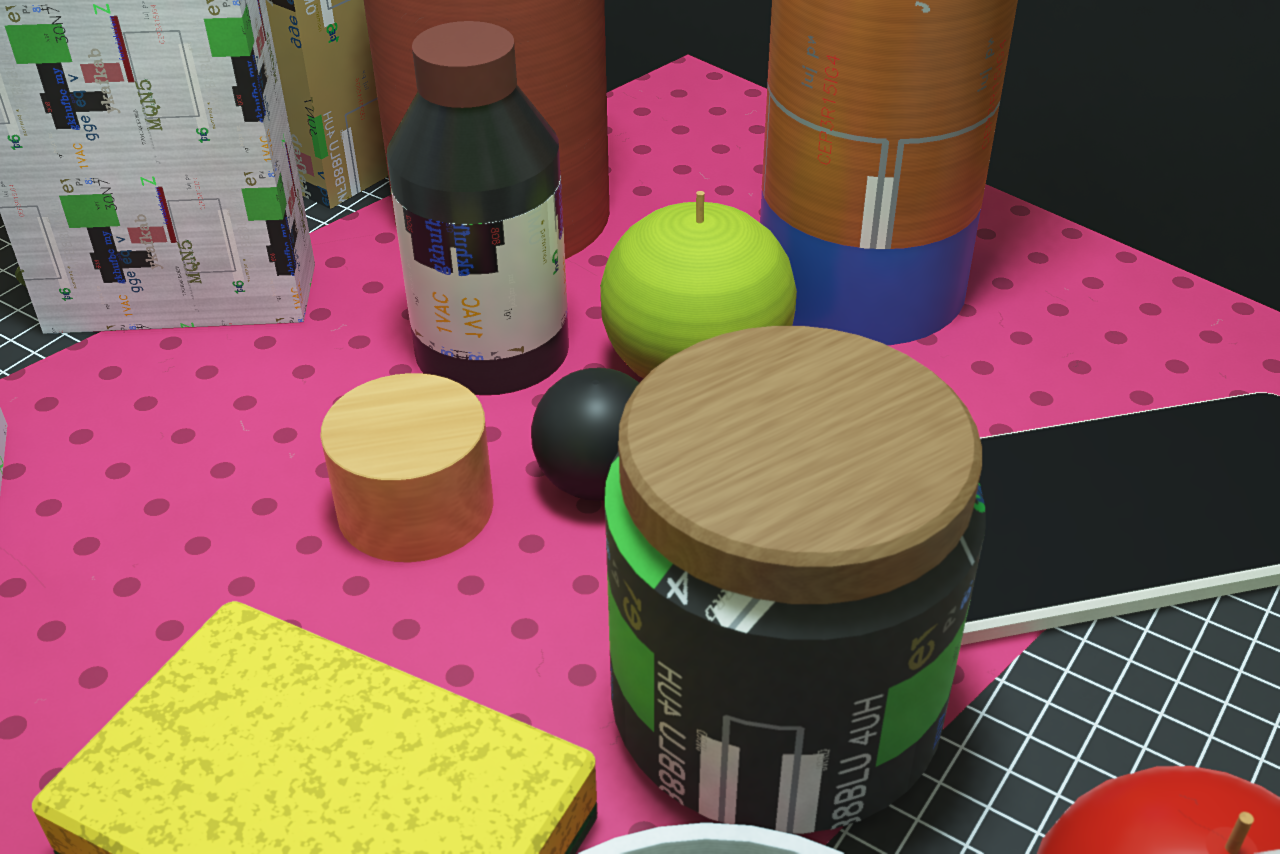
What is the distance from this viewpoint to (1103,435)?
0.44m

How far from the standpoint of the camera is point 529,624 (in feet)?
1.29

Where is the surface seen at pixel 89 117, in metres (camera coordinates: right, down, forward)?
(-0.173, -0.097, 0.443)

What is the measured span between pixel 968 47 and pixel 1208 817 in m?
0.24

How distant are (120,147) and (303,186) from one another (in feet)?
0.37

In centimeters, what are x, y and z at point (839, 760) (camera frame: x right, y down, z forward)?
(4.5, 7.5, 31.7)

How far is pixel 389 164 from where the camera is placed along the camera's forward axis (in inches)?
16.94

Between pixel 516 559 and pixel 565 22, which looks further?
pixel 565 22

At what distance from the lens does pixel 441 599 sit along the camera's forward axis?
0.40 metres

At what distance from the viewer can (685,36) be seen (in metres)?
0.86

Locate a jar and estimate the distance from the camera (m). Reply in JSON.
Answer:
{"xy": [789, 573], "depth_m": 0.281}

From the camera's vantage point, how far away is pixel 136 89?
17.22 inches

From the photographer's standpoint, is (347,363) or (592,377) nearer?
(592,377)

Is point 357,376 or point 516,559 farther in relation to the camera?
point 357,376

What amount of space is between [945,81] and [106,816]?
30.5cm

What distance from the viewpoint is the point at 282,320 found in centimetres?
49.8

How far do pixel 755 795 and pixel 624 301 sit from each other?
0.17m

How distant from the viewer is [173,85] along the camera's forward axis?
437 millimetres

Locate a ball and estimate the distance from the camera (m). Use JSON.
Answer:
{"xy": [581, 429], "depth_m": 0.403}
